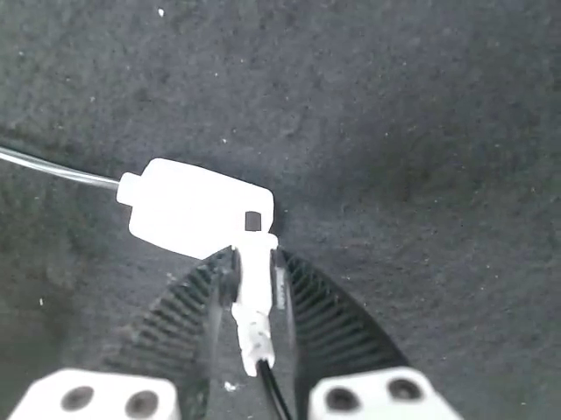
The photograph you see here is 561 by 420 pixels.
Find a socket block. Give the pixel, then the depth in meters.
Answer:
[197, 213], 0.146 meters

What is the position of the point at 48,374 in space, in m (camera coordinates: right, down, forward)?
(-0.130, 0.098, 0.229)

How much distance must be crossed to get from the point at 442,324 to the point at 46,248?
18.3cm

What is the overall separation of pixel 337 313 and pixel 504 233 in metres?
0.097

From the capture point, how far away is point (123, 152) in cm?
15.0

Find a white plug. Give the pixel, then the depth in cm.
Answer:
(252, 297), 12.3 cm

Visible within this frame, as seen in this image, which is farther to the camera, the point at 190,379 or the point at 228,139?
the point at 228,139

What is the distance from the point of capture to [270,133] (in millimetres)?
142

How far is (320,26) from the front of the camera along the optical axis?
12.3 cm

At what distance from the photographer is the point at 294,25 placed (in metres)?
0.123

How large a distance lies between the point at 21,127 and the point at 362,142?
12.5 cm

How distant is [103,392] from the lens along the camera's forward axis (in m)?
0.074

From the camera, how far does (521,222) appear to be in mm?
156

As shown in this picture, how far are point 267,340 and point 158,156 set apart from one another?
78mm

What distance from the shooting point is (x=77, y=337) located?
0.687ft

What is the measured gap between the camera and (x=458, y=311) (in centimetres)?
18.2

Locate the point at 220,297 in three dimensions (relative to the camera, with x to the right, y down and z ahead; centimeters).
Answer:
(-1.6, 2.6, 11.2)

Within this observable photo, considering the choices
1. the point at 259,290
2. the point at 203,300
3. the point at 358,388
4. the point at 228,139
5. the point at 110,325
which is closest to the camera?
the point at 358,388

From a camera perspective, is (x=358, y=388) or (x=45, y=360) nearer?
(x=358, y=388)
